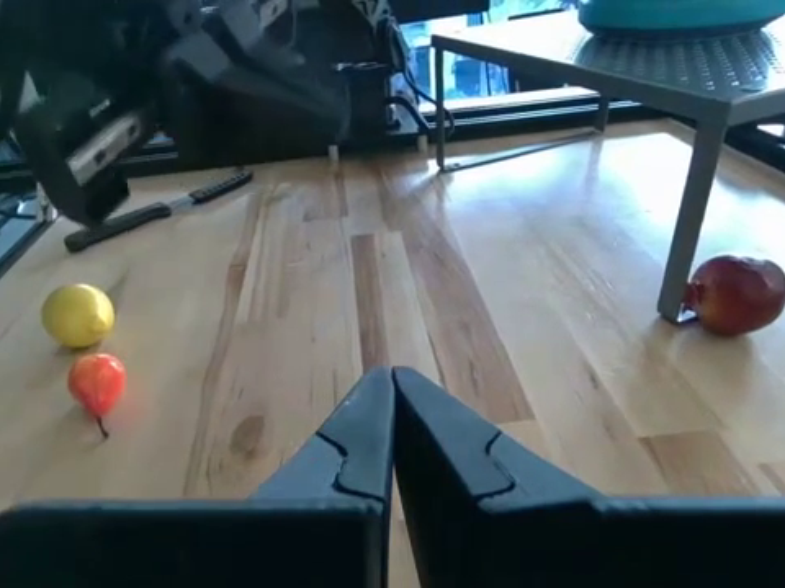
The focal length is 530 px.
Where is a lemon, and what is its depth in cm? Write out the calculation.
Position in the image: (77, 307)
Opposite edges: (77, 285), (77, 347)
Apparent span = 347 - 285 = 62 px
Actual span ≈ 4.2 cm
Distance = focal length * actual span / apparent span = 530 * 4.2 / 62 = 35.9 cm
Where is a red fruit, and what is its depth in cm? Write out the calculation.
Position in the image: (738, 288)
Opposite edges: (732, 335), (741, 257)
Apparent span = sqrt((741 - 732)^2 + (335 - 257)^2) = 79 px
Actual span ≈ 4.5 cm
Distance = focal length * actual span / apparent span = 530 * 4.5 / 79 = 30.2 cm
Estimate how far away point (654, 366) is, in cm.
30.1
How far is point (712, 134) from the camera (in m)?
0.267
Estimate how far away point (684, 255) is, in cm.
31.3
